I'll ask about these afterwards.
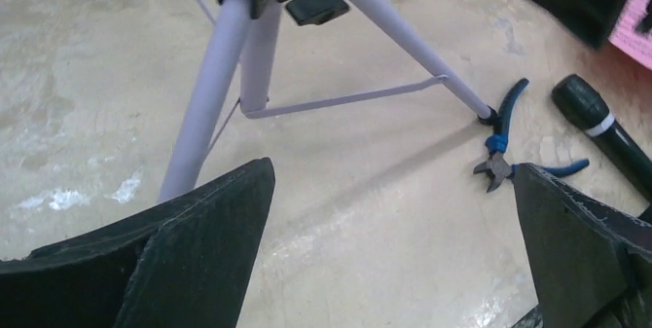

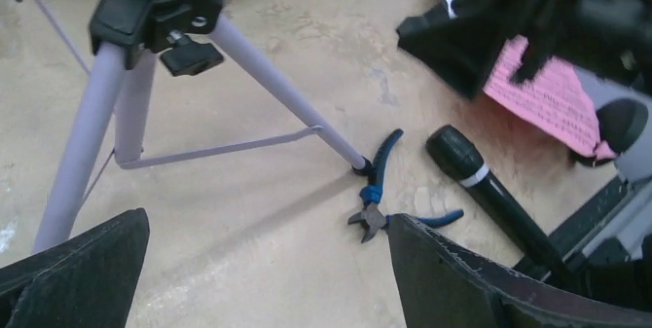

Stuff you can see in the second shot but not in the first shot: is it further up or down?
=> up
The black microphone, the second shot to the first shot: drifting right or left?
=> right
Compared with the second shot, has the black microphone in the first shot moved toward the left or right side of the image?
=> right
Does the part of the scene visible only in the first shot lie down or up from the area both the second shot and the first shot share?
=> down
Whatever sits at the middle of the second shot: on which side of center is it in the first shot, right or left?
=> right
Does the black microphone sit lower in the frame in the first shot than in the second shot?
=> no
